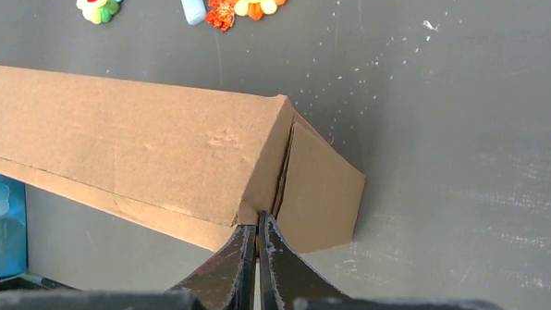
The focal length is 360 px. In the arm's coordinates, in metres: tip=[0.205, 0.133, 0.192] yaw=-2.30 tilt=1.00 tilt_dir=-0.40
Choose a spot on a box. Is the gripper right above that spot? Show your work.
Box: at (185, 162)
Where the gripper would land: (295, 215)
Gap right in the picture ≈ -0.025 m
Gap up in the picture ≈ 0.023 m
Picture right, in the arm's axes = (cos(yaw), sin(yaw)) = (cos(-2.30), sin(-2.30)) = (-0.666, -0.746)
Picture up, in the arm's axes = (-sin(yaw), cos(yaw)) = (0.746, -0.666)
Move = gap right × picture right + gap up × picture up = -0.025 × (-0.666, -0.746) + 0.023 × (0.746, -0.666) = (0.034, 0.003) m
Goal = tip + move = (0.205, 0.133) + (0.034, 0.003) = (0.239, 0.136) m
Distance to move = √(0.034² + 0.003²) = 0.034 m
Lined up (within 0.02 m)? 0.034 ≥ 0.02, so no
